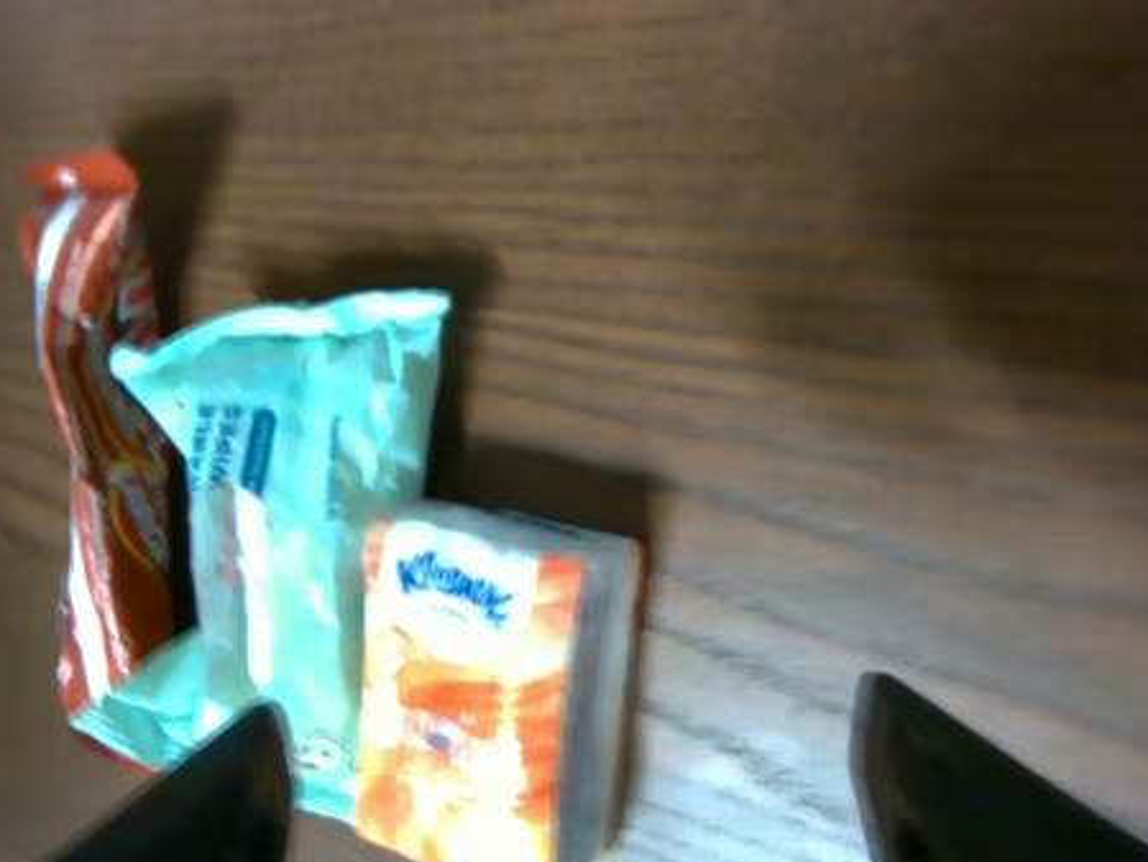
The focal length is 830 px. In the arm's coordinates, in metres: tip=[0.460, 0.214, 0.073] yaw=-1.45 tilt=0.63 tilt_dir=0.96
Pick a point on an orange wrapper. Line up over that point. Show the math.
Orange wrapper: pixel (80, 231)
Spot straight below the gripper: (743, 626)
Offset right in the image ≈ -0.154 m
Offset up in the image ≈ 0.086 m
Image right, in the arm's axes = (cos(yaw), sin(yaw)) = (cos(-1.45), sin(-1.45)) = (0.121, -0.993)
Image up, in the arm's axes = (-sin(yaw), cos(yaw)) = (0.993, 0.121)
Move = offset right · image right + offset up · image up = -0.154 · (0.121, -0.993) + 0.086 · (0.993, 0.121) = (0.067, 0.163) m
Goal = tip + move = (0.460, 0.214) + (0.067, 0.163) = (0.527, 0.377) m
Distance to move = √(0.067² + 0.163²) = 0.176 m
Lined up already (within 0.02 m)? 0.176 ≥ 0.02, so no
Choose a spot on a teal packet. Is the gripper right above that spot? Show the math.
Teal packet: pixel (285, 392)
Spot straight below the gripper: (743, 626)
Offset right in the image ≈ -0.088 m
Offset up in the image ≈ 0.045 m
Image right, in the arm's axes = (cos(yaw), sin(yaw)) = (cos(-1.45), sin(-1.45)) = (0.121, -0.993)
Image up, in the arm's axes = (-sin(yaw), cos(yaw)) = (0.993, 0.121)
Move = offset right · image right + offset up · image up = -0.088 · (0.121, -0.993) + 0.045 · (0.993, 0.121) = (0.034, 0.093) m
Goal = tip + move = (0.460, 0.214) + (0.034, 0.093) = (0.494, 0.307) m
Distance to move = √(0.034² + 0.093²) = 0.099 m
Lined up (within 0.02 m)? 0.099 ≥ 0.02, so no
